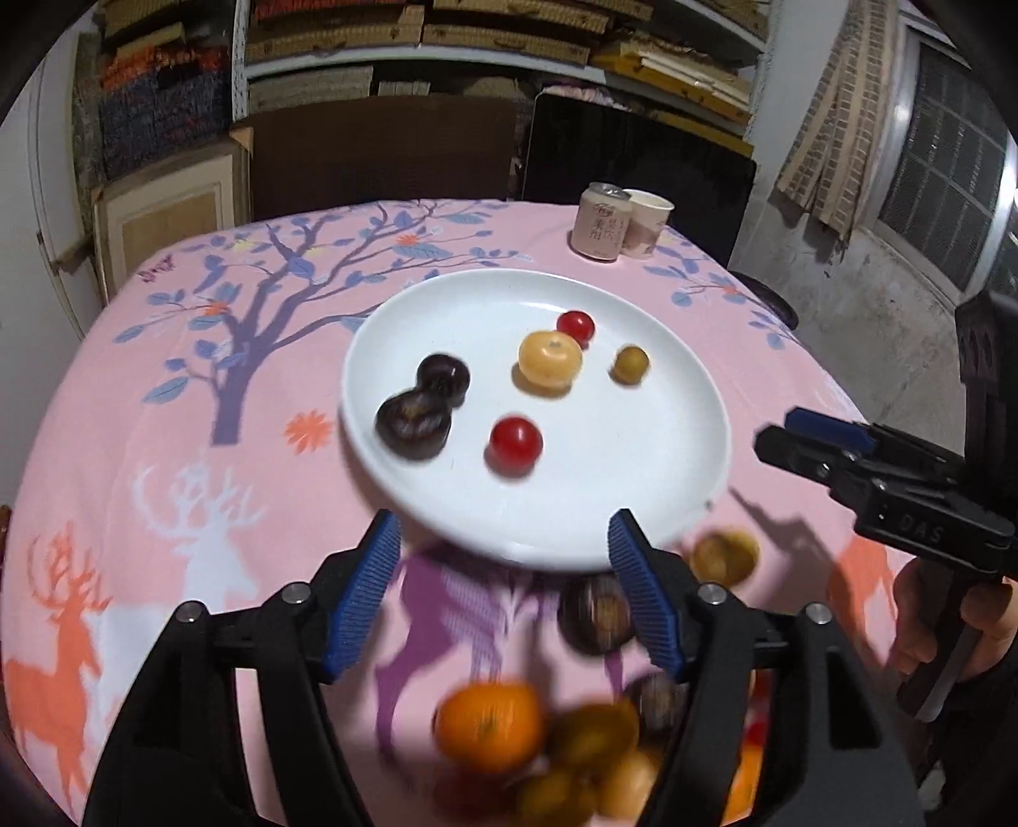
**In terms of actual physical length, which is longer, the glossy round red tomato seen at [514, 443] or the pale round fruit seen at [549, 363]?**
pale round fruit

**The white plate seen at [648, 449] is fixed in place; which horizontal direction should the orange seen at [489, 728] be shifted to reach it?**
right

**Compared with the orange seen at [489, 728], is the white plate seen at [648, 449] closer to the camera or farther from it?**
farther

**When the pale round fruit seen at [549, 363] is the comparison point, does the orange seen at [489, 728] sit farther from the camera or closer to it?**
closer

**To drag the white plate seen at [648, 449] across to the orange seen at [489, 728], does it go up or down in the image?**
down

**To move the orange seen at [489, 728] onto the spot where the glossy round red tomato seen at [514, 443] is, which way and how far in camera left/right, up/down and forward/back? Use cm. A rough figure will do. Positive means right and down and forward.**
(1, -10, 9)

